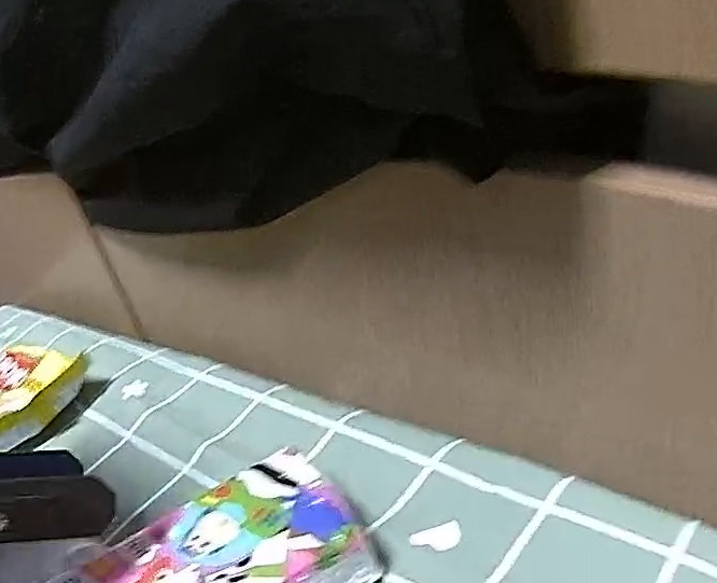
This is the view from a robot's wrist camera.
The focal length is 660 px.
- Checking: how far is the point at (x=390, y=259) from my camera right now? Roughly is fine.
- About 0.23 meters.
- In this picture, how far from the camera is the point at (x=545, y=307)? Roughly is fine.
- About 0.19 meters.
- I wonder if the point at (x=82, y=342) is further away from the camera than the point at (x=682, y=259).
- Yes.
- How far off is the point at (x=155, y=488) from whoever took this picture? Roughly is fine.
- About 0.26 meters.
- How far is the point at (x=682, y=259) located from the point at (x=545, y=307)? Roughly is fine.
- About 0.05 meters.
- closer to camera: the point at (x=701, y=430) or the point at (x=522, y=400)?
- The point at (x=701, y=430).
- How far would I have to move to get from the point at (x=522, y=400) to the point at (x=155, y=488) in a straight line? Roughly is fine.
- About 0.15 meters.
